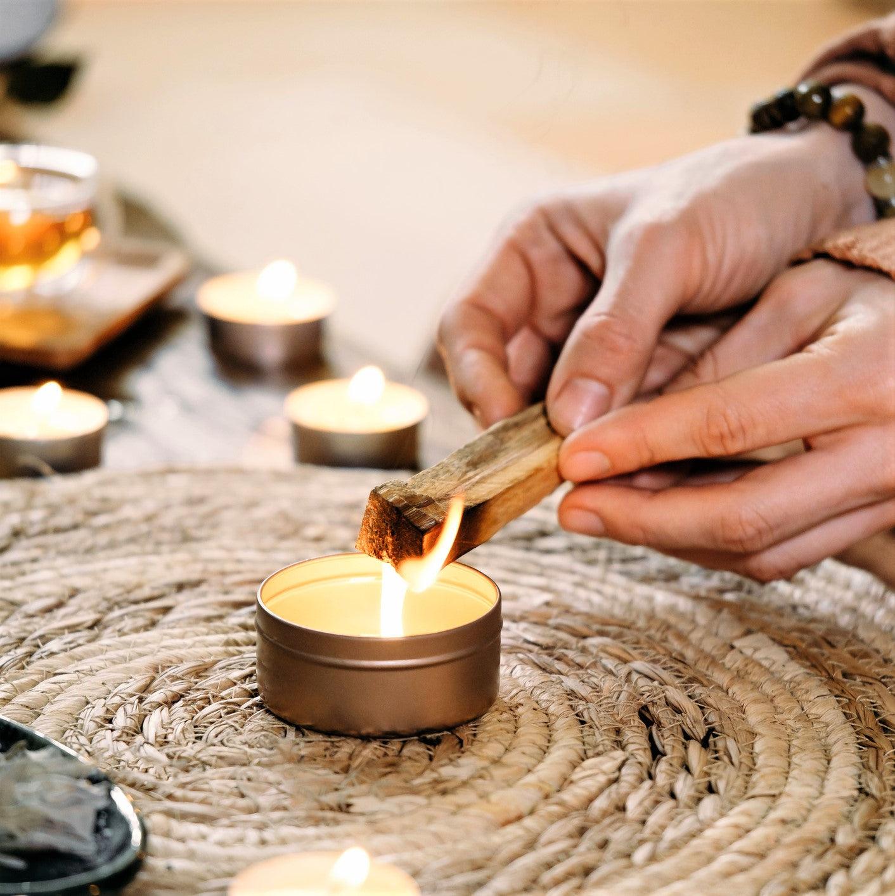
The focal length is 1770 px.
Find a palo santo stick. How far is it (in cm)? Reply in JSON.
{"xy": [471, 476], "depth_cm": 46.7}
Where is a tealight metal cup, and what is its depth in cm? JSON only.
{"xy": [375, 663], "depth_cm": 41.7}
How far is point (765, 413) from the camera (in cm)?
49.9
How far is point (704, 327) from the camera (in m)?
0.62
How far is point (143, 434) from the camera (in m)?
0.69
